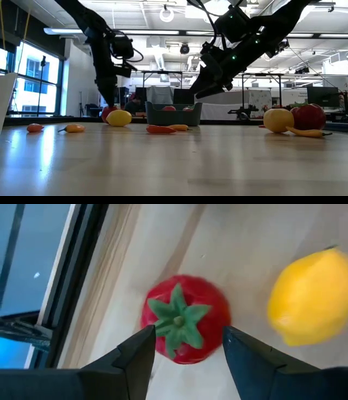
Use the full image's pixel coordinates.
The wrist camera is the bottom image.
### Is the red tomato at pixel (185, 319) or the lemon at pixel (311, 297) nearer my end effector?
the red tomato

